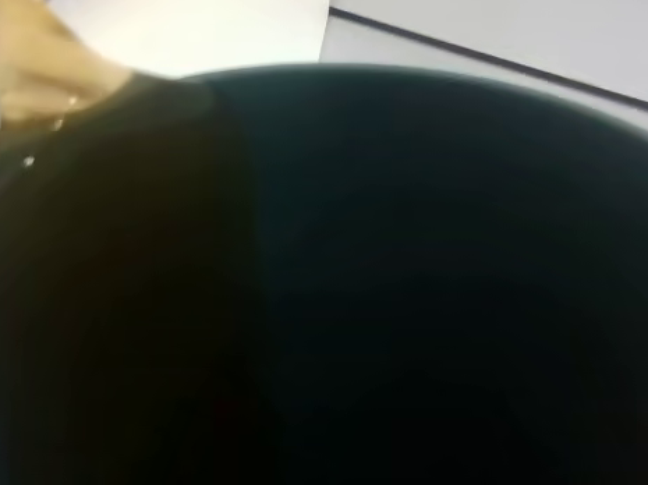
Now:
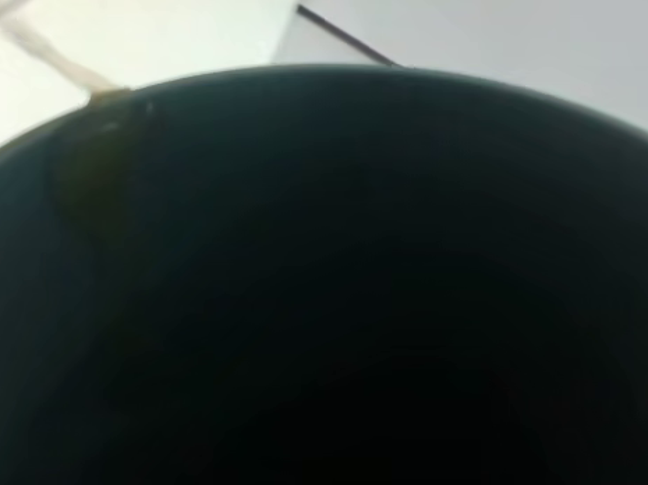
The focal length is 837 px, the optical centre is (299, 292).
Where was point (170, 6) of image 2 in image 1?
[209, 32]
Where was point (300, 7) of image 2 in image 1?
[332, 9]
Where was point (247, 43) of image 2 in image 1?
[290, 55]
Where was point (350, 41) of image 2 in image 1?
[390, 30]
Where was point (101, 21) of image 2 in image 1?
[147, 58]
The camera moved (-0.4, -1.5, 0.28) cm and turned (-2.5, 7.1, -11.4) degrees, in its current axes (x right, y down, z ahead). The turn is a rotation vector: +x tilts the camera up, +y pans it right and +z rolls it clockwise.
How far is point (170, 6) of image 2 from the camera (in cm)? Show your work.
In image 1: (209, 32)
Lens distortion: small
With the camera's turn undone = (209, 32) rotated by (2.5, -7.1, 11.4) degrees = (160, -37)
Shift in y = -37 − 6 = -43 px
Pixels from centre = -37 − 292 = -329 px
Depth = (focal length × move down − pixels from centre × move ahead) ÷ shift = (837 × (-1.5) − (-329) × 0.28) ÷ (-43) = (-1255.5 − (-92.12)) ÷ (-43) = -1163.38 ÷ (-43) = 27.1 cm
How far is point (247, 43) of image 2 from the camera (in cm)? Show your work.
In image 1: (290, 55)
Lens distortion: small
With the camera's turn undone = (290, 55) rotated by (2.5, -7.1, 11.4) degrees = (237, 6)
Shift in y = 6 − 43 = -37 px
Pixels from centre = 6 − 292 = -286 px
Depth = (focal length × move down − pixels from centre × move ahead) ÷ shift = (837 × (-1.5) − (-286) × 0.28) ÷ (-37) = (-1255.5 − (-80.08)) ÷ (-37) = -1175.42 ÷ (-37) = 31.8 cm
